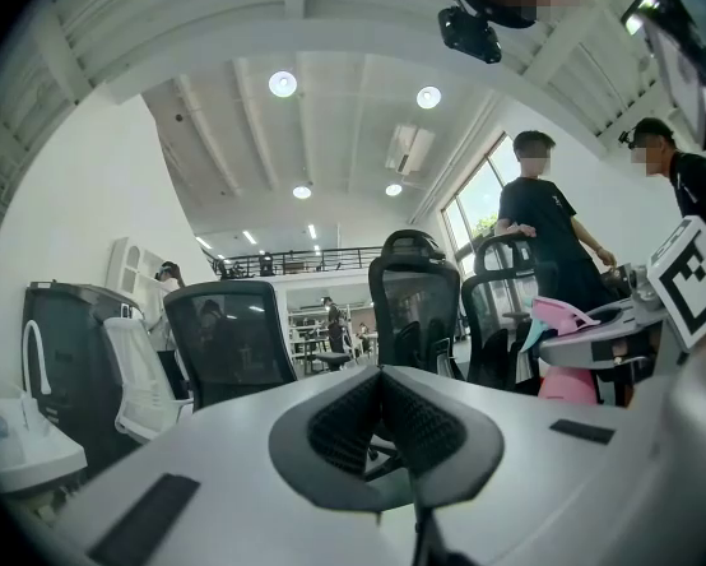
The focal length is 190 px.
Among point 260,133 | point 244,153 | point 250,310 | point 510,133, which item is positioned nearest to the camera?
point 250,310

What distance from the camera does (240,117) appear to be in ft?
11.631

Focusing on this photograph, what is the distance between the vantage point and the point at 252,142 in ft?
14.018

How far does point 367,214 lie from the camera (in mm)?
6177

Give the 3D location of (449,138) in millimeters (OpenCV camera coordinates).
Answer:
(2399, -3723, 3768)

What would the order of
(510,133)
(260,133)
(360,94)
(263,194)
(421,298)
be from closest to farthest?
(421,298), (510,133), (360,94), (260,133), (263,194)

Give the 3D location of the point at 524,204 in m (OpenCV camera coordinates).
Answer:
(0.905, -0.411, 0.737)

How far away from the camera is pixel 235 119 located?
3.533 metres

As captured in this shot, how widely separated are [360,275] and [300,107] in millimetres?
4915

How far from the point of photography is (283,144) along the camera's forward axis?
4503mm

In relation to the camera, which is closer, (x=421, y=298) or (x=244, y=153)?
(x=421, y=298)

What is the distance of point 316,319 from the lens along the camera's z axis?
551.4 cm

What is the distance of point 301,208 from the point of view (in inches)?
233.14

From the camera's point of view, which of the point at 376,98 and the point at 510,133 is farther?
the point at 376,98

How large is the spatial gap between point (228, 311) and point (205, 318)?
0.104 meters

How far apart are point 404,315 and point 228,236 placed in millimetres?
6995

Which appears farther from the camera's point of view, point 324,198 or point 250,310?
point 324,198

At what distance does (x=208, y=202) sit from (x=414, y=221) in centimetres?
719.1

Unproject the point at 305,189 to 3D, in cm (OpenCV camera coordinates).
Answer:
(-147.1, -276.9, 531.7)

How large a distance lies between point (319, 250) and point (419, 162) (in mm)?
4070

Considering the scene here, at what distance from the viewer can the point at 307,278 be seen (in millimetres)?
5923

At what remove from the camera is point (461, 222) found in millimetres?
4894

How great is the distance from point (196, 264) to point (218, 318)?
12.450 feet
